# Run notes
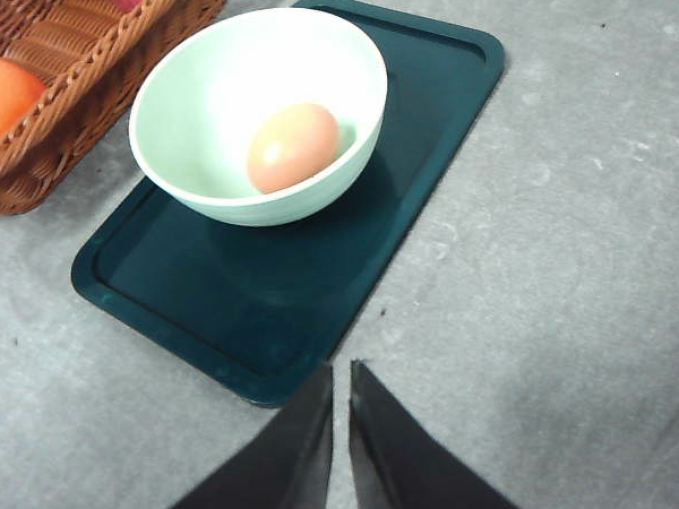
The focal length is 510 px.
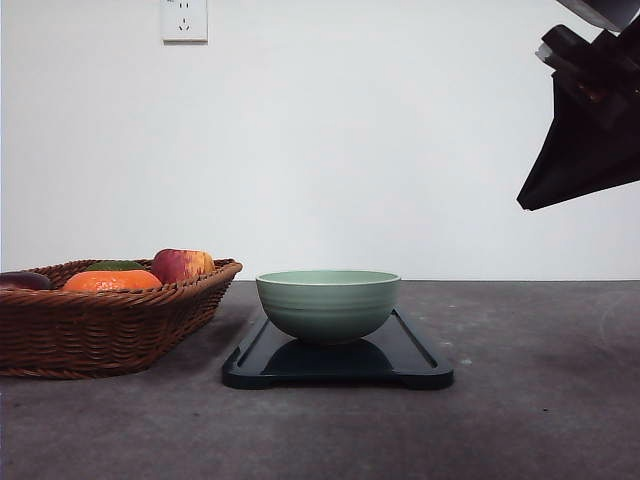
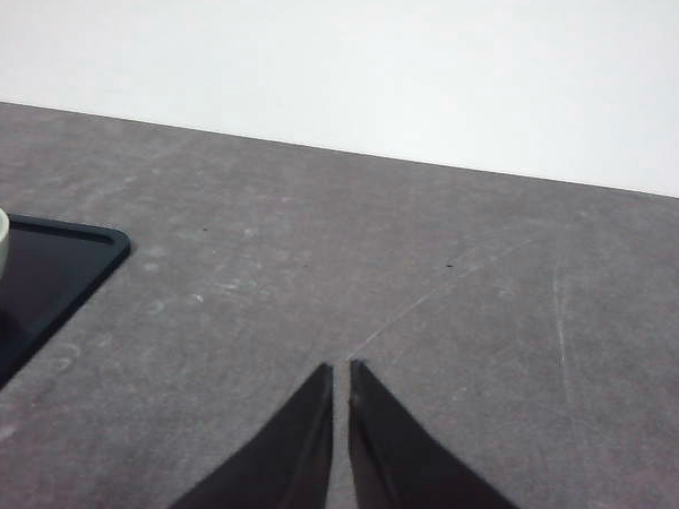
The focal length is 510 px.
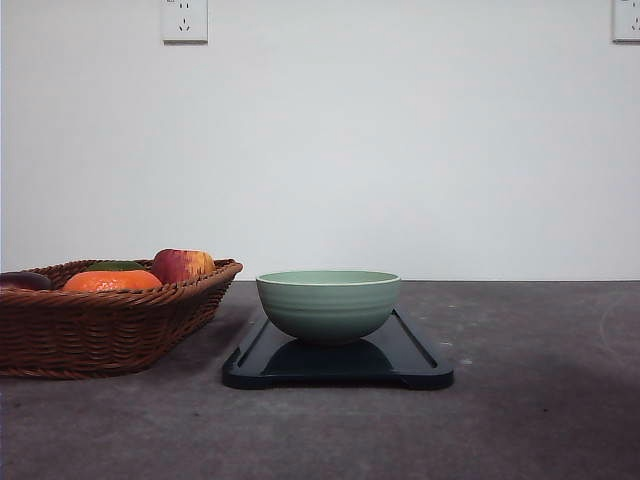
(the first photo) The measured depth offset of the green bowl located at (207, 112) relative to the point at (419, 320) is 4.5 cm.
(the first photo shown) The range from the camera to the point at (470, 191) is 28.6 cm.
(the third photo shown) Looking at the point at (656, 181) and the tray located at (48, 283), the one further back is the point at (656, 181).
